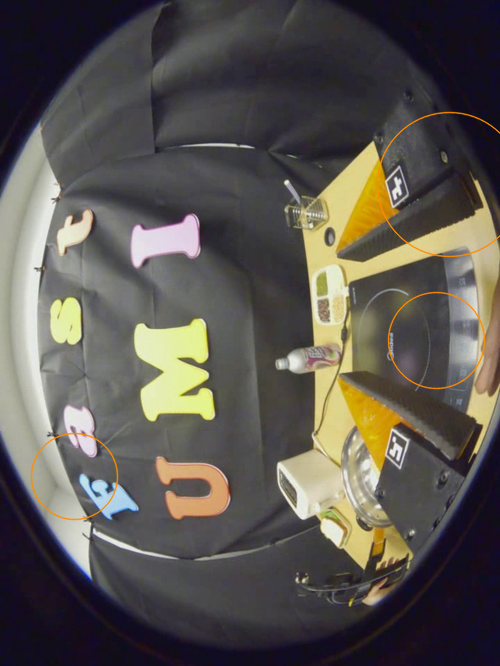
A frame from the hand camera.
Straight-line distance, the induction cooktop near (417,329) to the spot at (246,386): 63cm.
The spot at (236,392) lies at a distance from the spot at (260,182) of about 81cm.
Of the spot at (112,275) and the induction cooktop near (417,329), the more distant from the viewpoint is the spot at (112,275).
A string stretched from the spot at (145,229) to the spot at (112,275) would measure 22cm.
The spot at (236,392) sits 76cm from the camera.
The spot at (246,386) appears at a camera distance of 77cm.
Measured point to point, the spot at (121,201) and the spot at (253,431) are 107cm apart.
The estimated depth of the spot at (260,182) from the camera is 74cm.
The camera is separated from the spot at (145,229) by 67cm.
